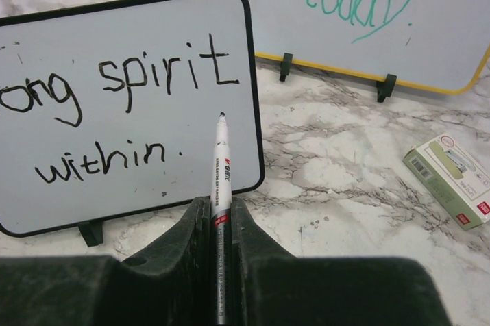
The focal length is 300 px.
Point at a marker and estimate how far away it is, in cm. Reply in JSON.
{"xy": [221, 176], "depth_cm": 14.6}
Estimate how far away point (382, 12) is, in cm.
39.4
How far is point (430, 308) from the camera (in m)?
0.033
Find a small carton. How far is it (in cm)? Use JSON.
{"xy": [473, 198], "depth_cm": 34.1}
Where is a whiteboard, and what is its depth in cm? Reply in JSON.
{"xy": [112, 122], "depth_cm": 28.4}
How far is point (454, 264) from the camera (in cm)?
34.2
